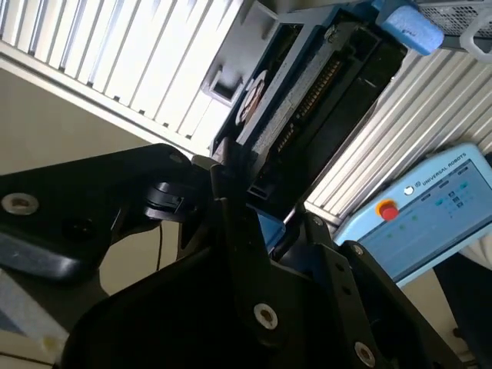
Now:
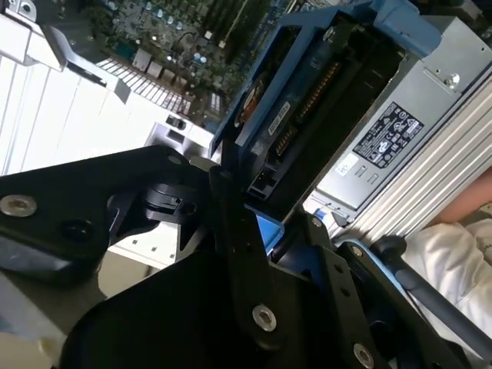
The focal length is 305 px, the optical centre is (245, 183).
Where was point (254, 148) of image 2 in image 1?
moved
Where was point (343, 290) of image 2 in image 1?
on the gripper
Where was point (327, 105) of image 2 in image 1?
moved
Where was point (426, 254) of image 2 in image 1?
out of view
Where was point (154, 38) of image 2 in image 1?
out of view
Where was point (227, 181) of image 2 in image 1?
on the gripper
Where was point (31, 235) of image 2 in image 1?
on the gripper
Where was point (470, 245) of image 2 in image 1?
out of view
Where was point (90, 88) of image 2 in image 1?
out of view
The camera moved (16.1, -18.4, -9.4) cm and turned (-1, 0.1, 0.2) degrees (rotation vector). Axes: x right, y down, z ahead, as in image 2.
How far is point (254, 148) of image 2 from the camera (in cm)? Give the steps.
In image 1: it moved, so can't triangulate
Depth by eye ≈ 13.1 cm
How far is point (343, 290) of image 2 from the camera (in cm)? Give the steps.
In image 1: it moves with the camera, so can't triangulate
Depth by eye ≈ 8.6 cm
